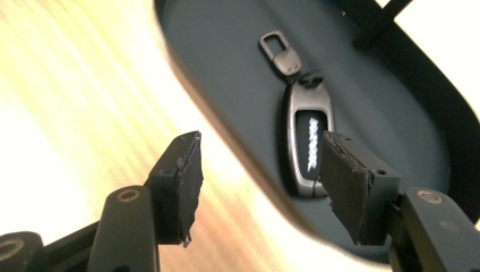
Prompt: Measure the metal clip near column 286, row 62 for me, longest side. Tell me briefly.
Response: Looks like 0.043 metres.

